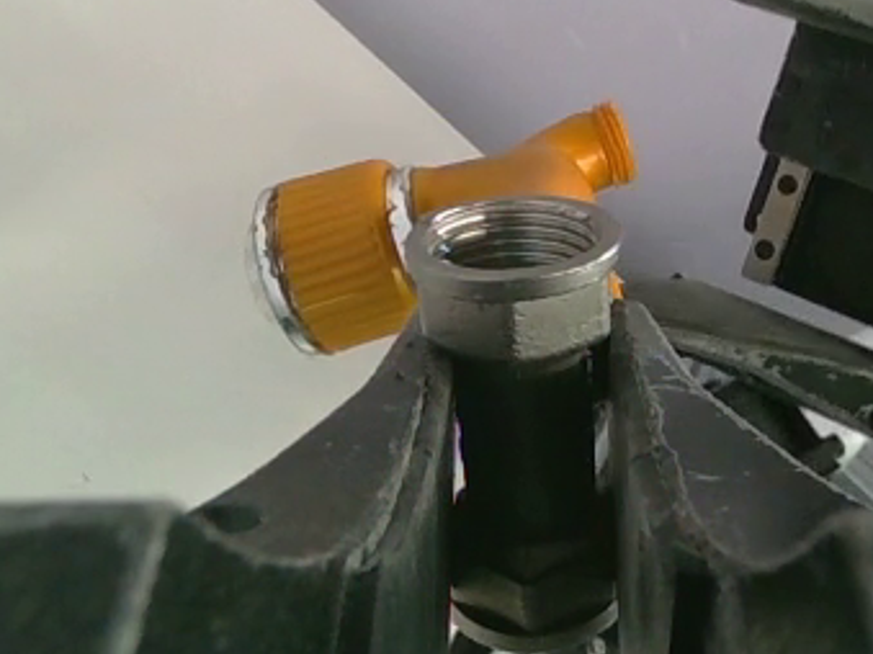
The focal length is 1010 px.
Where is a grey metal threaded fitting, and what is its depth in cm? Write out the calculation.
Location: (516, 274)
Edges: (410, 279), (609, 279)
Apparent size = 609 - 410 = 199 px
True size: about 2.4 cm
Distance = focal length * true size / apparent size = 1010 * 2.4 / 199 = 12.2 cm
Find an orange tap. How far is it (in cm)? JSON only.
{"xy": [343, 258], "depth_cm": 20.2}
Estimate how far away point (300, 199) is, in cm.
20.7
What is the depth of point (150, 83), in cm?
62.2
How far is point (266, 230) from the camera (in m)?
0.20
